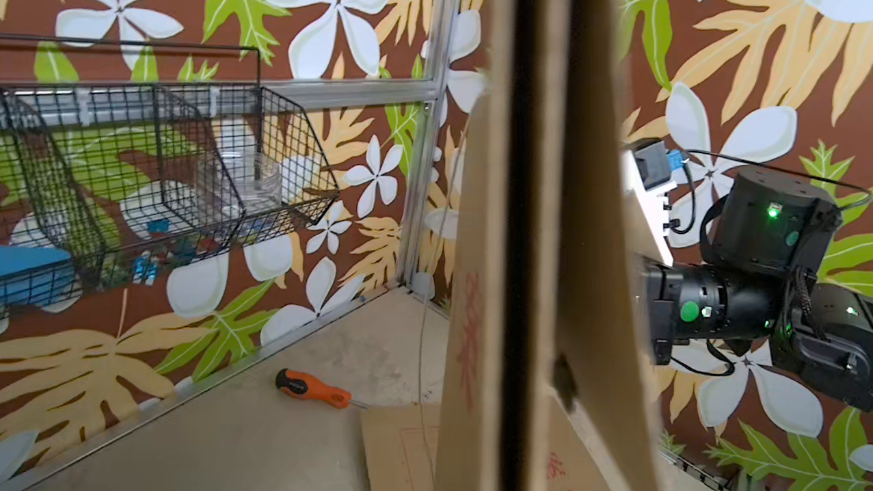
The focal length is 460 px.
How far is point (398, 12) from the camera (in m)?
0.73
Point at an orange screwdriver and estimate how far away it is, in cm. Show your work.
Location: (297, 383)
Endpoints: (275, 379), (352, 398)
Apparent size = √((352 − 275)² + (398 − 379)²) = 79 px
Actual size ≈ 11.2 cm
Distance = focal length × actual size / apparent size = 460 × 11.2 / 79 = 65.2 cm
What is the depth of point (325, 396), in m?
0.67
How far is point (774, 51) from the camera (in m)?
0.57
